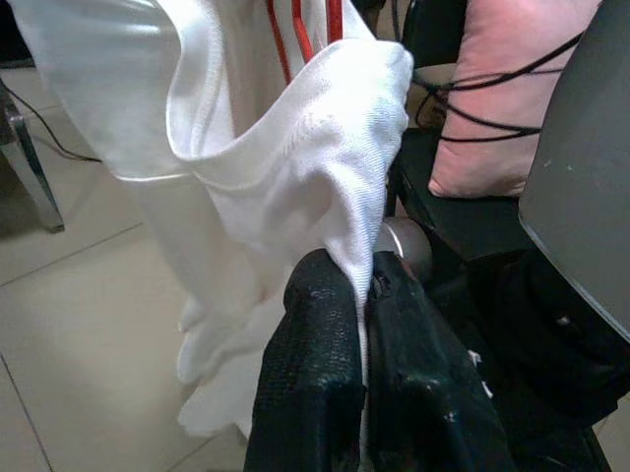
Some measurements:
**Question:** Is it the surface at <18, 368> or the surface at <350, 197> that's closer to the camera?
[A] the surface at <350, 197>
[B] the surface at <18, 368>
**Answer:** A

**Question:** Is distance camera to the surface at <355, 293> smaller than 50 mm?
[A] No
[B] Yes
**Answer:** A

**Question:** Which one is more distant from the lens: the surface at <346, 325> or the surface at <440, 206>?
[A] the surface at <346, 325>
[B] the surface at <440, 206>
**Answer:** B

